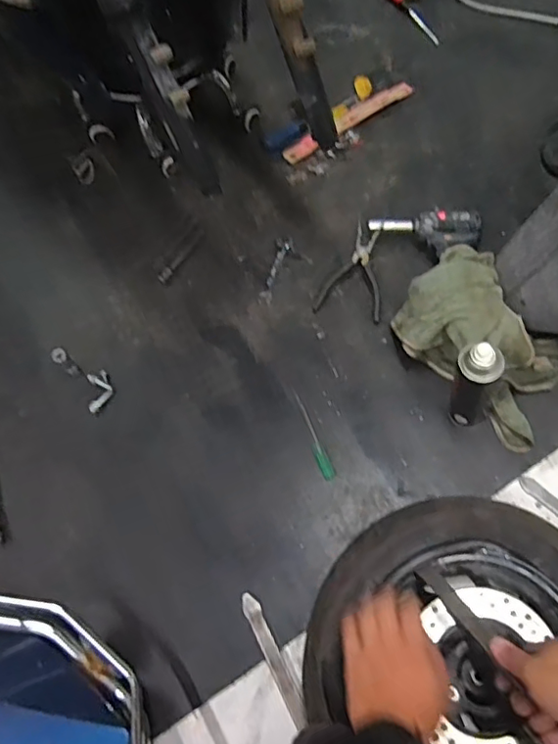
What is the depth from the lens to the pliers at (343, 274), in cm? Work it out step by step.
Edges: (372, 229), (372, 321)
Real size across the line of sight ≈ 15.9 cm
Apparent size = 321 - 229 = 92 px
Focal length ≈ 570 px
Depth = focal length * real size / apparent size = 570 * 15.9 / 92 = 98.5 cm
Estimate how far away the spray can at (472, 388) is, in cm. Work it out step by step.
Edges: (493, 346), (452, 420)
Real size across the line of sight ≈ 11.7 cm
Apparent size = sqrt((493 - 452)^2 + (420 - 346)^2) = 85 px
Depth = focal length * real size / apparent size = 570 * 11.7 / 85 = 78.5 cm
